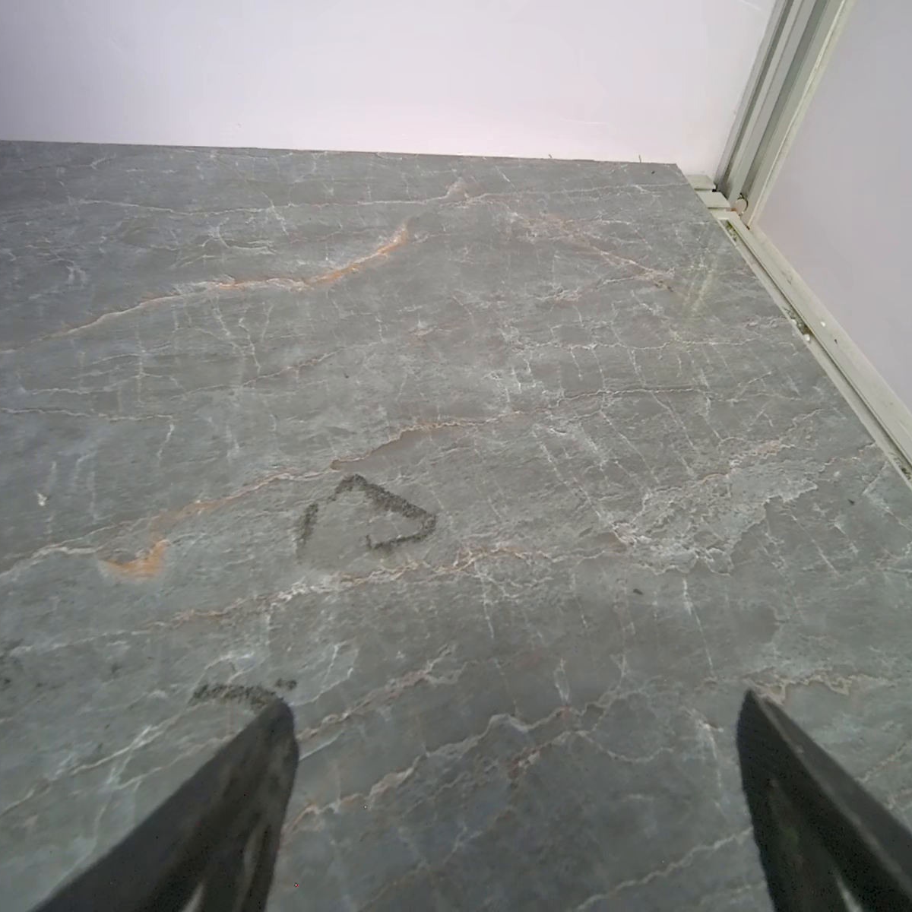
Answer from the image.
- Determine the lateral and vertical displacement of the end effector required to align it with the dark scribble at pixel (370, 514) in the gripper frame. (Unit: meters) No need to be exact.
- Left: 0.06 meters, down: 0.02 meters
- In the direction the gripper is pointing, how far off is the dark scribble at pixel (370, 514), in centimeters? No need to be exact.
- 10 centimeters
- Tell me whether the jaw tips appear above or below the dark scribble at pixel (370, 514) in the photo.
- Below
